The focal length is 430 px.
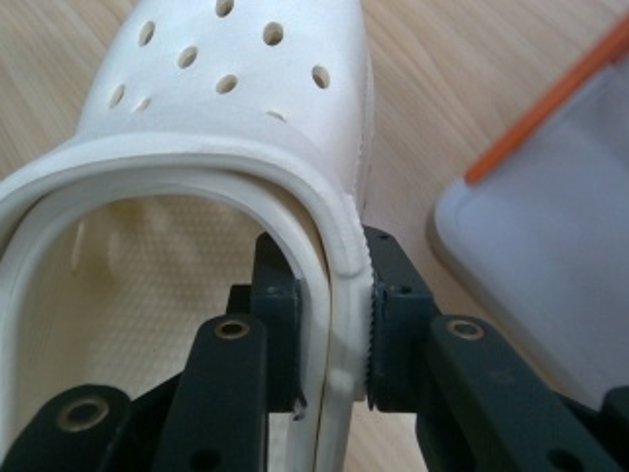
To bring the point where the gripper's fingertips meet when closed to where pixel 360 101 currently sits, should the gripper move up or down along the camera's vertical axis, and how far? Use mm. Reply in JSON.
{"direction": "up", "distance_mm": 42}

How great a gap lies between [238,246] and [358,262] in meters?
0.095

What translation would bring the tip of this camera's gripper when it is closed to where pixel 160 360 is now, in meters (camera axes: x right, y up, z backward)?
(-0.055, -0.037, -0.032)

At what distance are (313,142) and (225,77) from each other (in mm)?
29

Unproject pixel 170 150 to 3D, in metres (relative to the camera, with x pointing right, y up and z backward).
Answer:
(-0.024, 0.014, -0.070)

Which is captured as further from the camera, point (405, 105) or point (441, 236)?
point (405, 105)

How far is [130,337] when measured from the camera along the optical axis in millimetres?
148

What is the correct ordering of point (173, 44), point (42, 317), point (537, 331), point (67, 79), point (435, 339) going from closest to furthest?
point (435, 339) < point (42, 317) < point (173, 44) < point (537, 331) < point (67, 79)

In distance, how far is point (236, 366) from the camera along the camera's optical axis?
0.203 ft

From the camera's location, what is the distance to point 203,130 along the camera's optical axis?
7.3 centimetres

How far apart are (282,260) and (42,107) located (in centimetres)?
21.2

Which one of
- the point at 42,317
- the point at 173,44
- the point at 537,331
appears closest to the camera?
the point at 42,317

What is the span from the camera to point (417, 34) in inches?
9.75

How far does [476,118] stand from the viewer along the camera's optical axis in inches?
9.10

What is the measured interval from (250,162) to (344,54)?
5.3 centimetres

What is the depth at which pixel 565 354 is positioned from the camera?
0.186 m

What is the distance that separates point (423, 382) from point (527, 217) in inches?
6.07

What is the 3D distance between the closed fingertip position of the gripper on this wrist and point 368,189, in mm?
110

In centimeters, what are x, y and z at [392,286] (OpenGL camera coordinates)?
(1.4, -0.9, -8.1)

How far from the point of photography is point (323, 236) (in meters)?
0.080

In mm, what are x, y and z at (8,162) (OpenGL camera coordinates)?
(-161, 39, -213)

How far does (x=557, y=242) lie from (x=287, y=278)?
6.57 inches

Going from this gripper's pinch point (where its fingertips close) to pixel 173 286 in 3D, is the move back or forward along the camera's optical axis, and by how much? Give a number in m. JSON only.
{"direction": "forward", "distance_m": 0.051}

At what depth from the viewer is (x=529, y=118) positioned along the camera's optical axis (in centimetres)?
18.1

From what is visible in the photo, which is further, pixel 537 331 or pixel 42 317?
pixel 537 331

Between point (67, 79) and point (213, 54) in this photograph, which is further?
point (67, 79)

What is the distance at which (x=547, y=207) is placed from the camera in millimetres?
207
